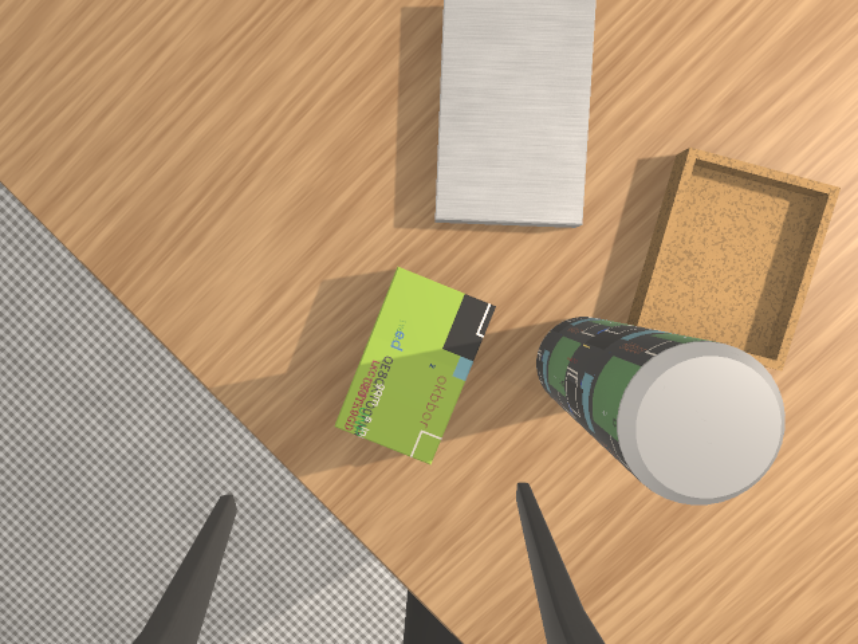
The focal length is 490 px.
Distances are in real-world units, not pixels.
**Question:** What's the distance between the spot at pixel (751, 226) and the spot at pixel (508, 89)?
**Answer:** 6 inches

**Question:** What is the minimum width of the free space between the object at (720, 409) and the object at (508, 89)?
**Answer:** 2 inches

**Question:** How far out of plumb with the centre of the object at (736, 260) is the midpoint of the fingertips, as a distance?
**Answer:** 7 inches

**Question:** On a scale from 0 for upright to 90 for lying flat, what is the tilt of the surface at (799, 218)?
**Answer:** 89 degrees

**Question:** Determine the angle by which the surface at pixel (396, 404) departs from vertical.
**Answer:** 90 degrees

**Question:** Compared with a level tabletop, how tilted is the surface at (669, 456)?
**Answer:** 0 degrees

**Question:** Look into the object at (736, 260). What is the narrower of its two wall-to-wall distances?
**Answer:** 3 inches

